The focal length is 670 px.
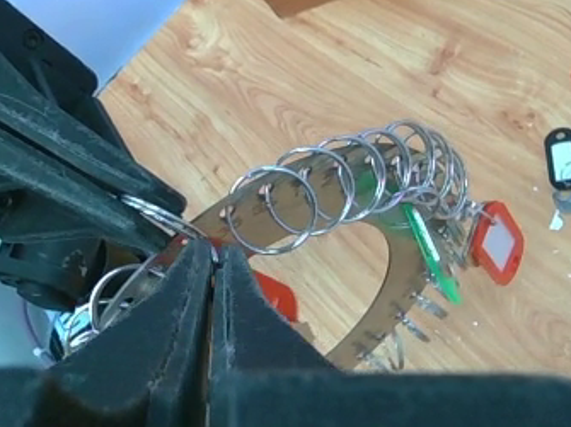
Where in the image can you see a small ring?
(161, 216)

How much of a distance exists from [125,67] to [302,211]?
2.053 feet

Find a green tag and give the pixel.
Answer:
(428, 247)

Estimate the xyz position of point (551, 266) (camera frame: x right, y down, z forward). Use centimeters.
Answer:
(17.2, 3.4, 44.4)

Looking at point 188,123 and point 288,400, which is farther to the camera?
point 188,123

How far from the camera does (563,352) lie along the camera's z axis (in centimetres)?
42.1

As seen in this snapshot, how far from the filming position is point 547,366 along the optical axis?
1.384 ft

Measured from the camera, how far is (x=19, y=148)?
0.146 m

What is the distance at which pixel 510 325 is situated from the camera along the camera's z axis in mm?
442

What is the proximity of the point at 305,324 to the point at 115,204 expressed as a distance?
1.168 ft

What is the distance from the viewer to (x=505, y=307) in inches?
17.59

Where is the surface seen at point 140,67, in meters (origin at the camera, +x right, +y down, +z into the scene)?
(-0.163, -0.165, 0.729)

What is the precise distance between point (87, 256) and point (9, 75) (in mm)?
377

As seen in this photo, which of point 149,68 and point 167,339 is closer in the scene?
point 167,339

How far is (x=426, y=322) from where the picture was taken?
468 mm

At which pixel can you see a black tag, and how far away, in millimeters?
(566, 172), 456 millimeters

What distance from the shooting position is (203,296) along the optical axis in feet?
0.364

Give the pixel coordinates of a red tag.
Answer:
(498, 242)

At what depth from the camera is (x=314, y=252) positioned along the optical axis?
1.739ft

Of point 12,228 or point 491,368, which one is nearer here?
point 12,228

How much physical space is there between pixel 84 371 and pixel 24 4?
722 mm
